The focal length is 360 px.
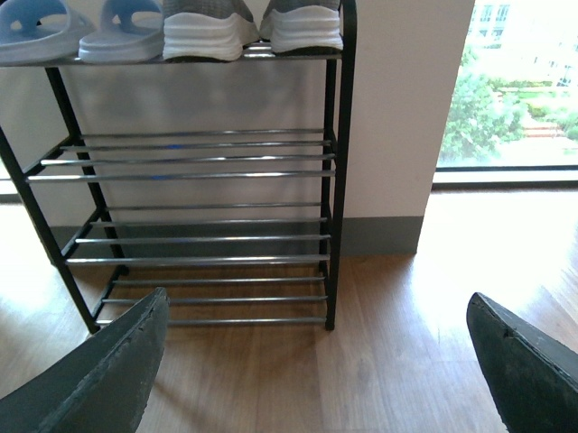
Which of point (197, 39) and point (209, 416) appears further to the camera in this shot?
point (209, 416)

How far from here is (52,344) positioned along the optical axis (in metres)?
0.688

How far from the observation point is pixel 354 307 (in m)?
0.766

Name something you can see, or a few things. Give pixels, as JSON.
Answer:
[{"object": "window", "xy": [519, 81]}]

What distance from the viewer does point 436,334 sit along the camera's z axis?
2.314ft

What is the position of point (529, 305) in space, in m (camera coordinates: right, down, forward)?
(0.518, 0.183, 0.768)

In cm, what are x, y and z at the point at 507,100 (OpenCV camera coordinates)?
(67.7, -37.4, 110.8)

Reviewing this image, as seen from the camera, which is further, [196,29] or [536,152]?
[536,152]

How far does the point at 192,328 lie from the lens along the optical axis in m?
0.724

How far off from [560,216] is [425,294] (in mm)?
610

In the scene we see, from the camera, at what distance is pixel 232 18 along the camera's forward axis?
1.296 ft

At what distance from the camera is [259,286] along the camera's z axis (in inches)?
32.16

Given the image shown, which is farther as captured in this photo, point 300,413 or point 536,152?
point 536,152

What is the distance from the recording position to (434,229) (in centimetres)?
101.1

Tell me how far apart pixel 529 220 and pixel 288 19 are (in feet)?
3.264

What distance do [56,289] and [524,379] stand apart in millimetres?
950

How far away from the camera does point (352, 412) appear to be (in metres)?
0.578

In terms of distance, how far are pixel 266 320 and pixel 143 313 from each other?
66.4 centimetres
